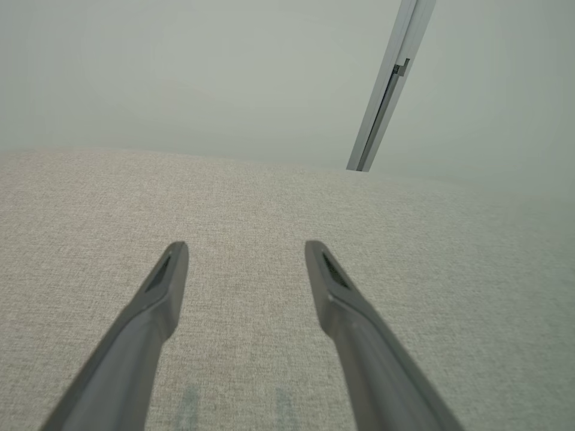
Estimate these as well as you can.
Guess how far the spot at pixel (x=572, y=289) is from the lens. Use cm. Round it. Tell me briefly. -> I'd say 28 centimeters.
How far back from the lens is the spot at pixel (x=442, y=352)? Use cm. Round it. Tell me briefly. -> I'd say 20 centimeters.
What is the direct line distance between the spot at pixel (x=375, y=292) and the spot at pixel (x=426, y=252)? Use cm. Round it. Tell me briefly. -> Close to 9 centimeters.
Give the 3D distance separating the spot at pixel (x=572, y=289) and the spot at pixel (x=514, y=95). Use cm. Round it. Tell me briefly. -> 61 centimeters or so.
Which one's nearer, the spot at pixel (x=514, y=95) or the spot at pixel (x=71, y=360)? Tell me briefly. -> the spot at pixel (x=71, y=360)
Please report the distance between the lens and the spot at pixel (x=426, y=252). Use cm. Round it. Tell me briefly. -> It's 28 centimeters away.
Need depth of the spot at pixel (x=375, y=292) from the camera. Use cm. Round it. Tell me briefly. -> Approximately 23 centimeters.
